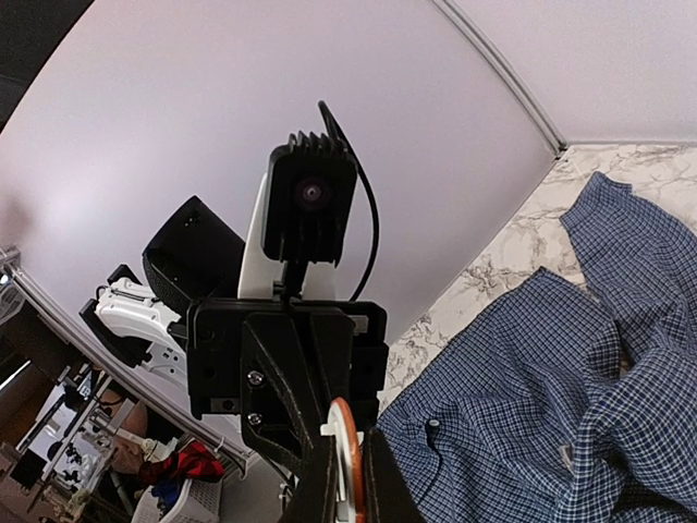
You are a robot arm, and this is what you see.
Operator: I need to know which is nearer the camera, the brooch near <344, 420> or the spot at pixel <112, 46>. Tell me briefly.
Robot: the brooch near <344, 420>
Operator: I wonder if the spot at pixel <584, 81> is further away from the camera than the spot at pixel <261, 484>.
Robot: no
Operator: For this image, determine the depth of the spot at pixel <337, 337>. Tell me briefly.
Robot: Approximately 15.6 cm.
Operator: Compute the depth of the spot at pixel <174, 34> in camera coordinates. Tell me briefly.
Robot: About 57.7 cm from the camera.
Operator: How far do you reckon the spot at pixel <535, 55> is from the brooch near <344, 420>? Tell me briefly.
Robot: Just about 73.9 cm.
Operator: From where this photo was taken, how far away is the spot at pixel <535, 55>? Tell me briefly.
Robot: About 57.0 cm.
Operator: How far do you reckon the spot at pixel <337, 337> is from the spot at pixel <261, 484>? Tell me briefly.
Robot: Estimated: 66.9 cm.
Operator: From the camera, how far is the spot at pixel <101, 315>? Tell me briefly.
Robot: About 40.5 cm from the camera.
